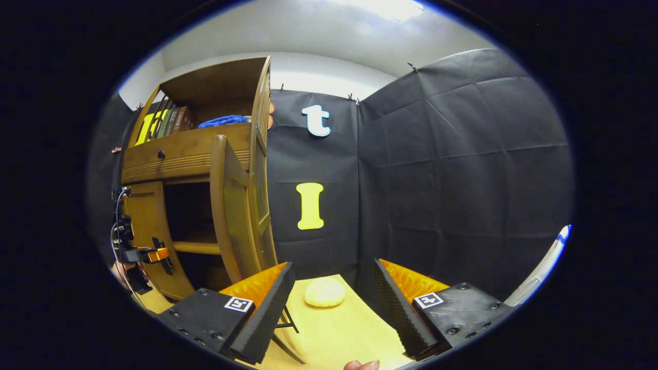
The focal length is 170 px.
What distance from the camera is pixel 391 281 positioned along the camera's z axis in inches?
3.55

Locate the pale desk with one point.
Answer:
[334,329]

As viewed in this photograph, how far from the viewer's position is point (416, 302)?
56 mm

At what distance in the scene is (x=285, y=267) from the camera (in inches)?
5.06

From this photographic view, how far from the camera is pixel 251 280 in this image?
95 millimetres

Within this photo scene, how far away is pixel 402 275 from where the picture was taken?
0.318 ft

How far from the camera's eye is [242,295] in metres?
0.072

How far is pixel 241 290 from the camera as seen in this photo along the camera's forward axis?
3.04 inches
